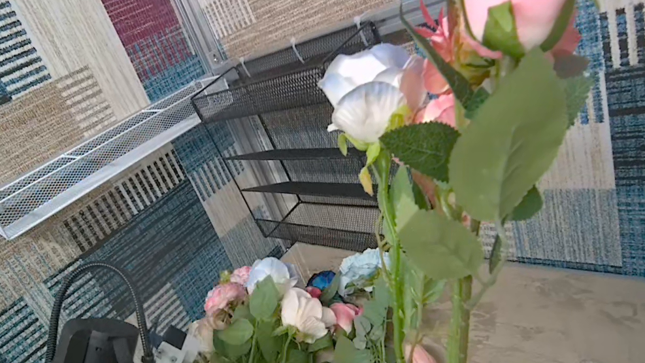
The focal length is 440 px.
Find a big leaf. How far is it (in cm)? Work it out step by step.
Pixel: (505, 152)
Edges: (478, 113), (550, 166)
Span in the image = √((550 - 478)² + (166 - 113)²) = 89 px
Real span ≈ 4.0 cm
Distance = focal length × real span / span in the image = 440 × 4.0 / 89 = 19.8 cm
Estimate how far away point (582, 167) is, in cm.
56.9
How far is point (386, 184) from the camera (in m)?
0.29
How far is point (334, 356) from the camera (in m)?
0.62
